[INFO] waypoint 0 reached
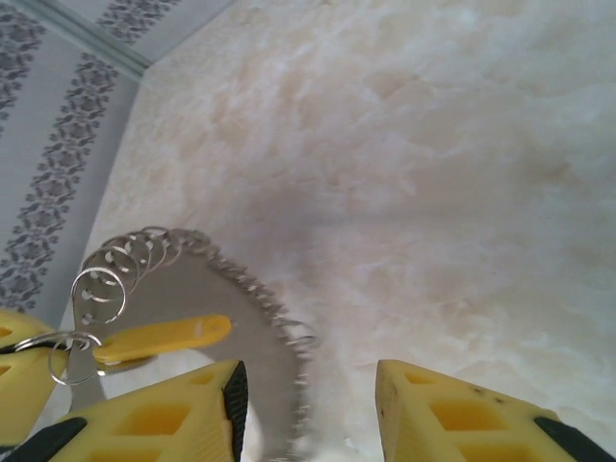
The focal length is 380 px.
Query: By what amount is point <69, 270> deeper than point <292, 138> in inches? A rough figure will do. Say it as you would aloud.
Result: Thirteen inches.
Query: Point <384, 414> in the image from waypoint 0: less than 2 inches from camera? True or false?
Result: False.
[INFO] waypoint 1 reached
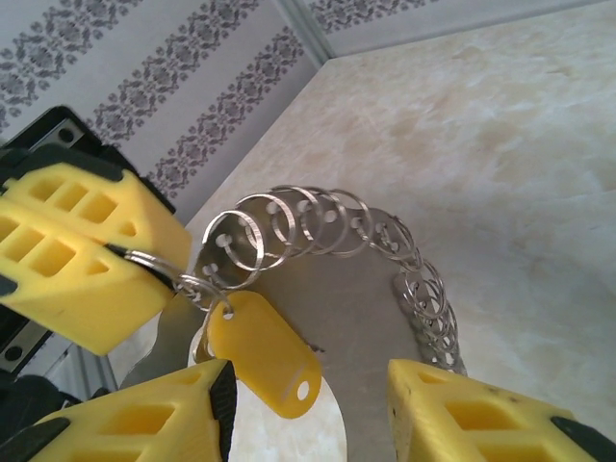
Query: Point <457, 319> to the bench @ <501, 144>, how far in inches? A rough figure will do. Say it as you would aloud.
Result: Eight inches.
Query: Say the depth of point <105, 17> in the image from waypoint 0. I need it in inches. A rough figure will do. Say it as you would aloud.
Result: Twenty-seven inches.
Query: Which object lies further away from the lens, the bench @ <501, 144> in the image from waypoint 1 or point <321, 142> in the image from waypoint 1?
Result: Point <321, 142> in the image from waypoint 1.
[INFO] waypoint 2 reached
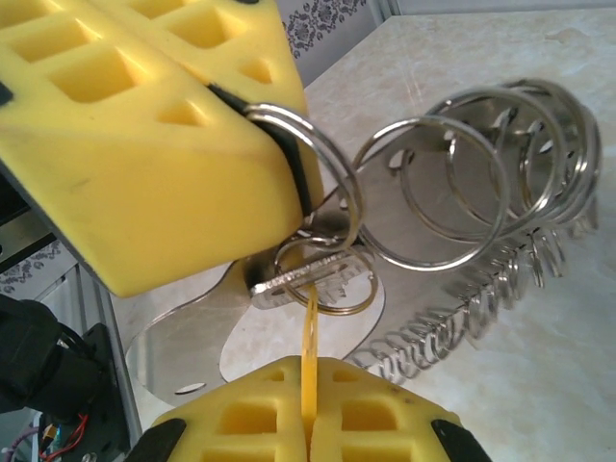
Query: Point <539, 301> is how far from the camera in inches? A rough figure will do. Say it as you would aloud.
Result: Eleven inches.
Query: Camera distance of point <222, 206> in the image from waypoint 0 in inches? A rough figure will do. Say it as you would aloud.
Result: Sixteen inches.
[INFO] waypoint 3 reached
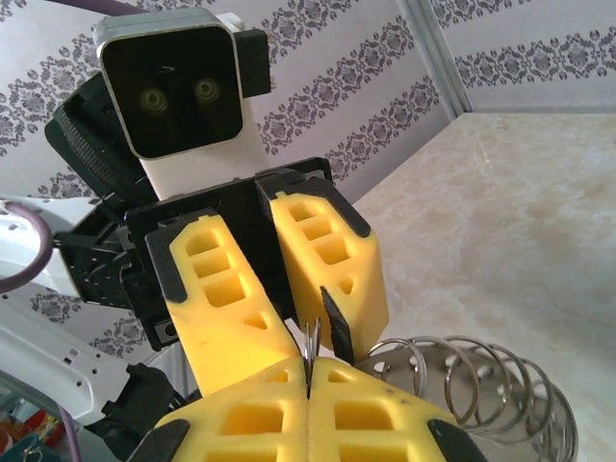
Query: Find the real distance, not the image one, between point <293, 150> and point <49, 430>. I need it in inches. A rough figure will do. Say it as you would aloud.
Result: Twenty-seven inches.
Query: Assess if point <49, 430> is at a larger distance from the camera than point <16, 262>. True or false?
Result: True.
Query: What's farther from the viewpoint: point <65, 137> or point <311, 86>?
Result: Point <311, 86>.
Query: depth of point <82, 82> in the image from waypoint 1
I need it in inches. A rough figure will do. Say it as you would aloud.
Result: Twenty-four inches.
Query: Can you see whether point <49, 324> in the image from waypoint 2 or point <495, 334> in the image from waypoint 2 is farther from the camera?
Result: Point <49, 324> in the image from waypoint 2.
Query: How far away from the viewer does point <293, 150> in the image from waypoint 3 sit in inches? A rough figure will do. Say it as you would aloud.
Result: Thirty inches.
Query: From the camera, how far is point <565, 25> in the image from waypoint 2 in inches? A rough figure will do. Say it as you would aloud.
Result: Eighteen inches.
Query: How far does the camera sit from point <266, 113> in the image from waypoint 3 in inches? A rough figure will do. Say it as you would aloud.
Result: Twenty-eight inches.
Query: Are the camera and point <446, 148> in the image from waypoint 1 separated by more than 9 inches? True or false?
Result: True.
